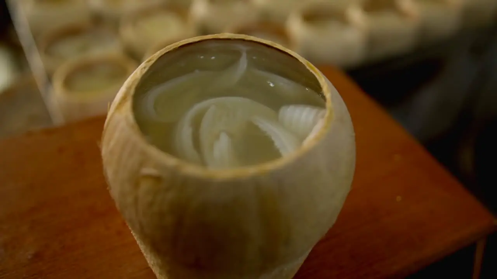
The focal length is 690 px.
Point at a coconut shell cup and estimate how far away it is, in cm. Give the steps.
Position in the image: (91, 96)
Endpoints: (56, 106), (129, 58)
Span in pixels = √((129 - 56)² + (106 - 58)²) = 87 px
True span ≈ 9.5 cm
Depth = focal length · true span / span in pixels = 690 · 9.5 / 87 = 75.3 cm
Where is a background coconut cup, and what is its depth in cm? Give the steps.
Position in the image: (75, 31)
Endpoints: (40, 49), (116, 35)
Span in pixels = √((116 - 40)² + (49 - 35)²) = 77 px
True span ≈ 9.5 cm
Depth = focal length · true span / span in pixels = 690 · 9.5 / 77 = 85.1 cm
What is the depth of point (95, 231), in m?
0.478
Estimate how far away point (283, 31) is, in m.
0.859
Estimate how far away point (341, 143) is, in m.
0.367
